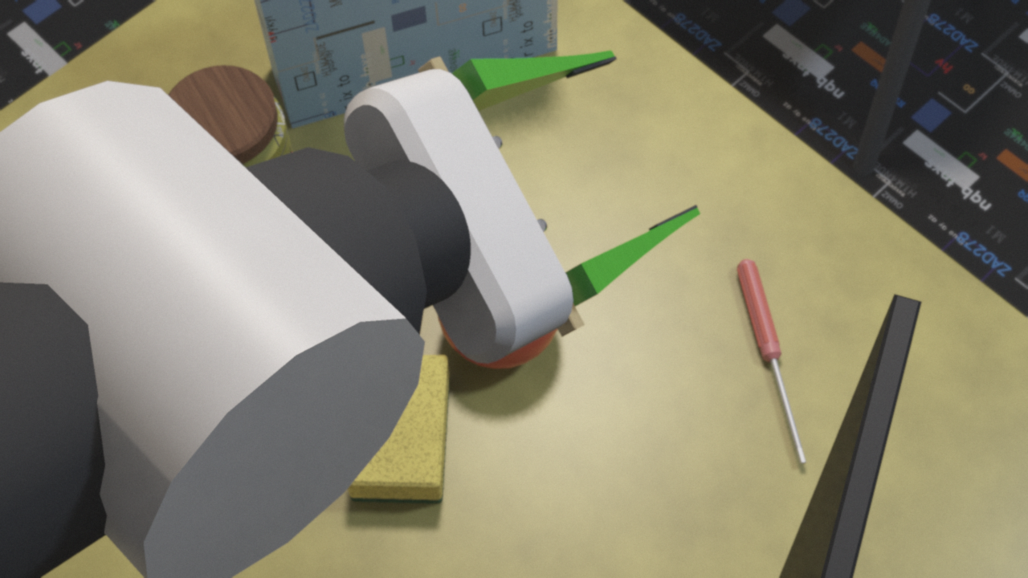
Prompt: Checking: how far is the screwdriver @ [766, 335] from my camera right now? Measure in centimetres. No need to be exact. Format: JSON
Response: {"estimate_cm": 100}

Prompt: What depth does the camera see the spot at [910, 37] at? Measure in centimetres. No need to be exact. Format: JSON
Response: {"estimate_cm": 183}

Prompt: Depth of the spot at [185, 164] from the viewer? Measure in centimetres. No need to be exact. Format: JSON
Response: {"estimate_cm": 44}

